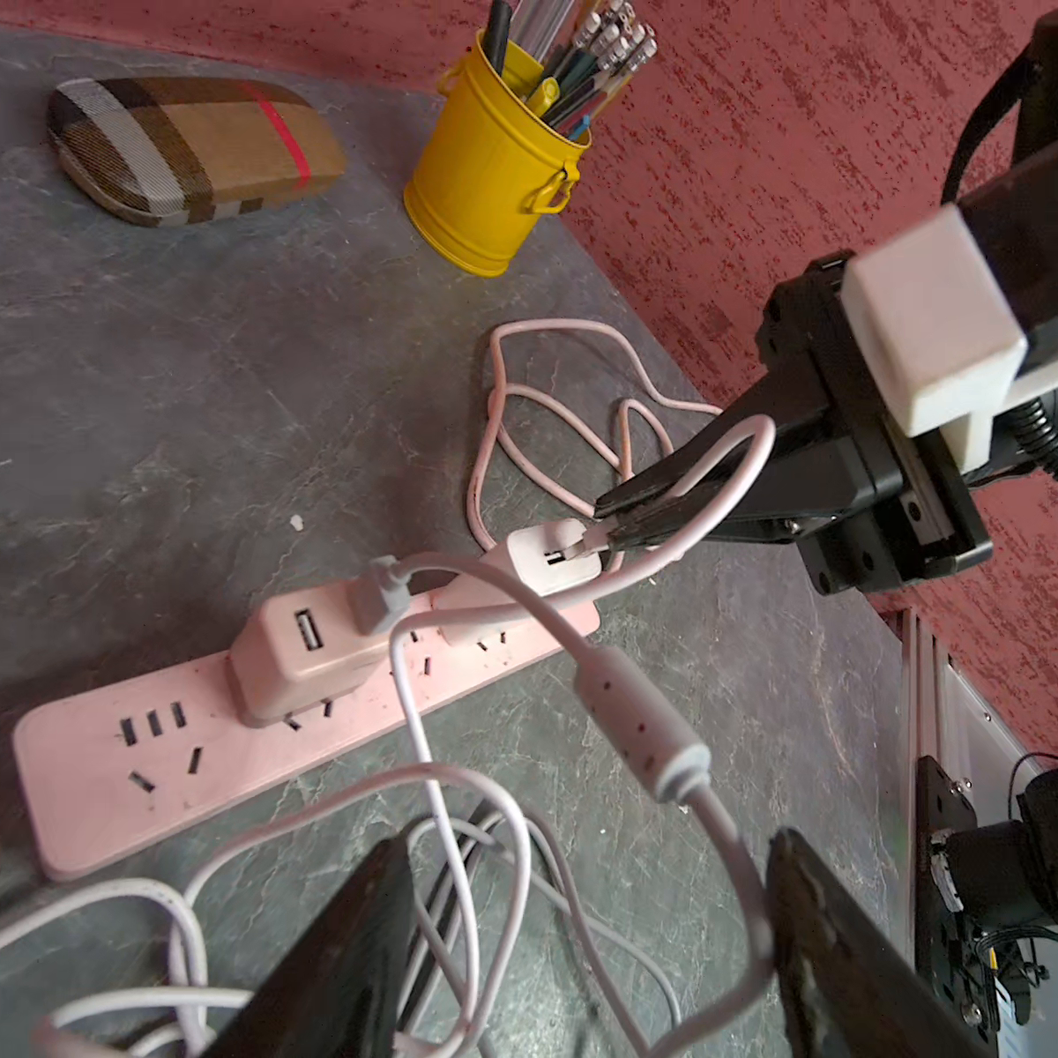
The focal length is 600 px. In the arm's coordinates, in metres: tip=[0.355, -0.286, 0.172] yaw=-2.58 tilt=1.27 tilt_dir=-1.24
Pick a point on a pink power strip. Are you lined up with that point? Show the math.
Pink power strip: pixel (137, 758)
Where the gripper would land if lowered vertically: (288, 975)
Gap right in the picture ≈ -0.065 m
Gap up in the picture ≈ 0.041 m
Picture right, in the arm's axes = (cos(yaw), sin(yaw)) = (cos(-2.58), sin(-2.58)) = (-0.846, -0.533)
Picture up, in the arm's axes = (-sin(yaw), cos(yaw)) = (0.533, -0.846)
Move = gap right * picture right + gap up * picture up = -0.065 * (-0.846, -0.533) + 0.041 * (0.533, -0.846) = (0.077, 0.000) m
New position = tip + move = (0.355, -0.286) + (0.077, 0.000) = (0.432, -0.286) m
Length of the move = sqrt(0.077^2 + 0.000^2) = 0.077 m
Lined up (within 0.02 m)? 0.077 >= 0.02, so no
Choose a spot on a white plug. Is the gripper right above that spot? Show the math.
White plug: pixel (537, 556)
Where the gripper would land if lowered vertically: (288, 975)
Gap right in the picture ≈ 0.029 m
Gap up in the picture ≈ 0.119 m
Picture right, in the arm's axes = (cos(yaw), sin(yaw)) = (cos(-2.58), sin(-2.58)) = (-0.846, -0.533)
Picture up, in the arm's axes = (-sin(yaw), cos(yaw)) = (0.533, -0.846)
Move = gap right * picture right + gap up * picture up = 0.029 * (-0.846, -0.533) + 0.119 * (0.533, -0.846) = (0.039, -0.116) m
New position = tip + move = (0.355, -0.286) + (0.039, -0.116) = (0.394, -0.402) m
Length of the move = sqrt(0.039^2 + (-0.116)^2) = 0.122 m
Lined up (within 0.02 m)? 0.122 >= 0.02, so no
